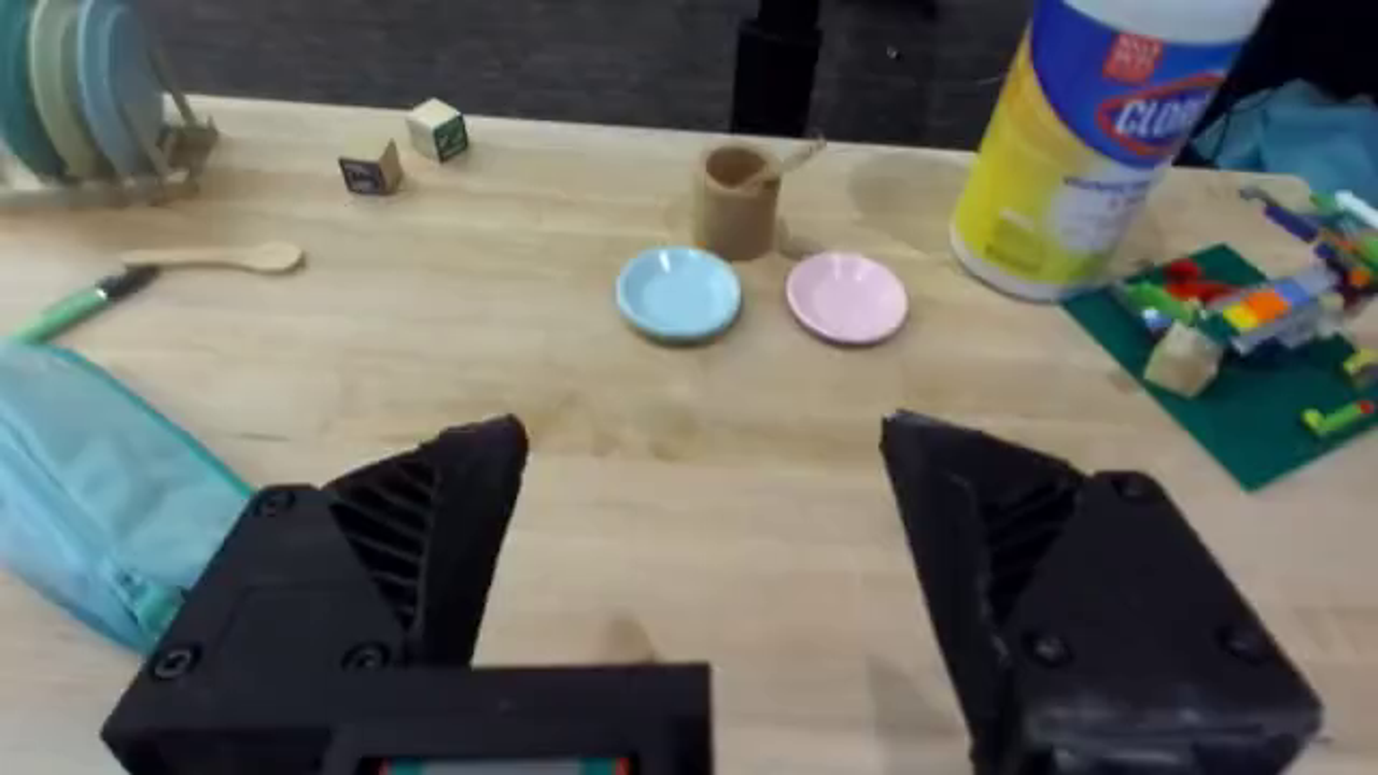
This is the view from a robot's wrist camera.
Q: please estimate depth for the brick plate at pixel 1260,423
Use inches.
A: 18.9 inches
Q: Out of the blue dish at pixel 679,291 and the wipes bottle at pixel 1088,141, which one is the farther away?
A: the blue dish
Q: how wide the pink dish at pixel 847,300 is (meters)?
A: 0.079 meters
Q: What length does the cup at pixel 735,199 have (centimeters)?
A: 7.6 centimeters
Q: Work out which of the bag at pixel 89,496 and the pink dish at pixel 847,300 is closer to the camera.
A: the bag
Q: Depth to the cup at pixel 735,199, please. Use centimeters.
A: 50.2 centimeters
